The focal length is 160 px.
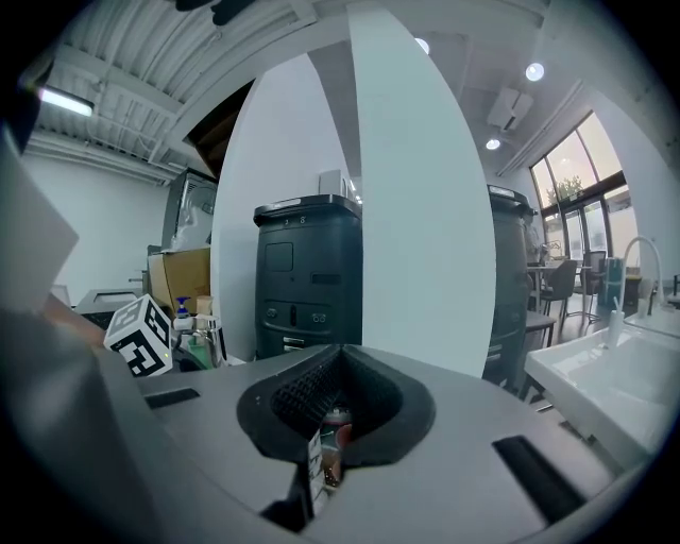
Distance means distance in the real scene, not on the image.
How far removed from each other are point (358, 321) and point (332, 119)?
323.7 centimetres

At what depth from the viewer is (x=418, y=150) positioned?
0.220 metres

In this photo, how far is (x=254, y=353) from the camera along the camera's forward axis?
0.869m

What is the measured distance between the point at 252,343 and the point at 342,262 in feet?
2.559

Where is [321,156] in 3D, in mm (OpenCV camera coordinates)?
(-264, -1461, 1873)

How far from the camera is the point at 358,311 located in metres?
0.643

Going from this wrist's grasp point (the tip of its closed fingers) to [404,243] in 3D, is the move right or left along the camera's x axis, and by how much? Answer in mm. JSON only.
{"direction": "right", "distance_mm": 101}

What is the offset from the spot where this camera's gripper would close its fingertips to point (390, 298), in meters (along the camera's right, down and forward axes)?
(0.082, -0.006, 0.131)

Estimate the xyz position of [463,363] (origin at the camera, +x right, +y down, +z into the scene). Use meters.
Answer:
(0.197, 0.156, 0.199)

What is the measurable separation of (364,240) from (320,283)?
40.7 cm

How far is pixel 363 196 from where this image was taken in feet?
0.822

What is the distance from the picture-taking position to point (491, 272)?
0.624 ft

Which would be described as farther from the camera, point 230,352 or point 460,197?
point 230,352

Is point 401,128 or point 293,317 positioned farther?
point 293,317

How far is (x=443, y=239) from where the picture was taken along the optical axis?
0.213 metres

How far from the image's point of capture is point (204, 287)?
725 millimetres

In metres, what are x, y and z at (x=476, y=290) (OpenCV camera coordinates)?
(0.202, 0.035, 0.198)

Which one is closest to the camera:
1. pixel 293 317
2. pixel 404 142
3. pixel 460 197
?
pixel 460 197

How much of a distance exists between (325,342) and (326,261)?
327 mm

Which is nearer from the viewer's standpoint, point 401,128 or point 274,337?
point 401,128

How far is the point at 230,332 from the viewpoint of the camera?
73.5cm

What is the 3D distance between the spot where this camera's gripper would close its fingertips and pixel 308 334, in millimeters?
584

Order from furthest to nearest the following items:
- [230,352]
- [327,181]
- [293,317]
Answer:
[327,181], [230,352], [293,317]

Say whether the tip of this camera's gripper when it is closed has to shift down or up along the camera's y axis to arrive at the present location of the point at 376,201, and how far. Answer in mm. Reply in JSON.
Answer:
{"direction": "up", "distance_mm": 158}

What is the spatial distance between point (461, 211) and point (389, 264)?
0.139 meters

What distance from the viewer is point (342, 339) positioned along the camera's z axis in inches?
23.72

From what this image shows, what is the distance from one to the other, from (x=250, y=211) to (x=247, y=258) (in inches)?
11.47
